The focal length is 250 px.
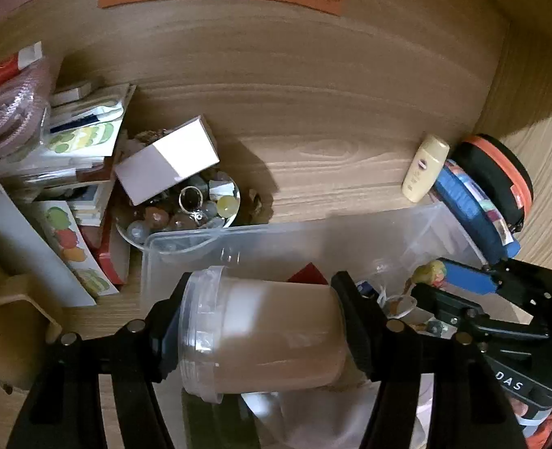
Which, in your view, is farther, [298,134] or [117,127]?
[298,134]

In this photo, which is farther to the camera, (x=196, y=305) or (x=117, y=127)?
(x=117, y=127)

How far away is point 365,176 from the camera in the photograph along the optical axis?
32.7 centimetres

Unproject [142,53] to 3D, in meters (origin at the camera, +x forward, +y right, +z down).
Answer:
(0.144, -0.107, -0.137)

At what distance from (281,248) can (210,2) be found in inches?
7.94

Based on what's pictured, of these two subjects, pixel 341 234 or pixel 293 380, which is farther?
pixel 341 234

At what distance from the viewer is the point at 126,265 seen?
0.18m

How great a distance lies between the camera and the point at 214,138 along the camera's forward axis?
218 mm

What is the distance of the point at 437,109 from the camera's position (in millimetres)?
271

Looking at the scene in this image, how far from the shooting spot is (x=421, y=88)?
0.791 ft

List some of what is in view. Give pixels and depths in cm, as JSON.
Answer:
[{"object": "jar", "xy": [267, 335], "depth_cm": 8.5}]

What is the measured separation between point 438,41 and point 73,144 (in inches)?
14.59

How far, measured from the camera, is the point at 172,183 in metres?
0.16

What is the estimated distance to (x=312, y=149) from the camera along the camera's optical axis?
0.888ft

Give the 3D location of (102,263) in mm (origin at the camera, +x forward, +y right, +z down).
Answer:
(149, -127, 30)

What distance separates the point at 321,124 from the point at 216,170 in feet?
0.40

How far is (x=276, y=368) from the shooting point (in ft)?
0.27

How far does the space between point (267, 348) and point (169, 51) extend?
213 millimetres
